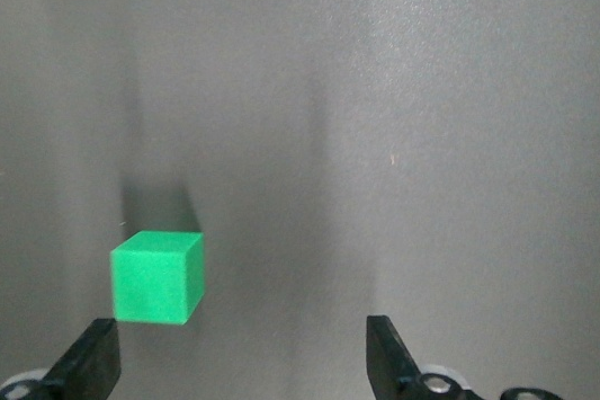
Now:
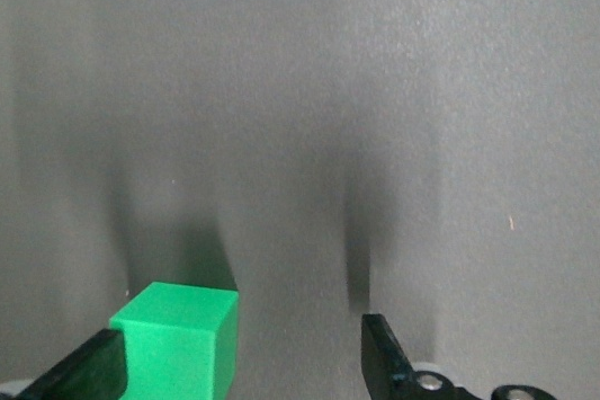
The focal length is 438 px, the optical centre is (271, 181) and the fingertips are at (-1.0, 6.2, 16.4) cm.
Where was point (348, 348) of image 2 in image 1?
[296, 277]
